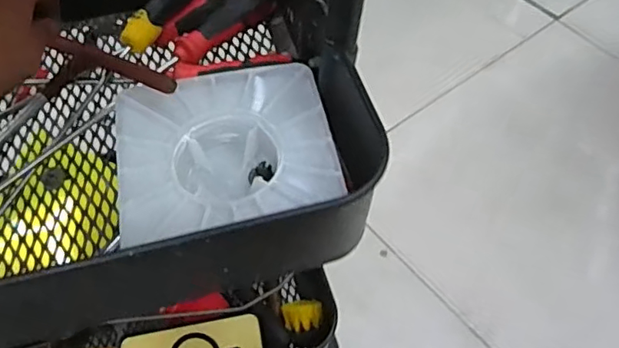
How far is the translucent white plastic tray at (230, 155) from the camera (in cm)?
41.2
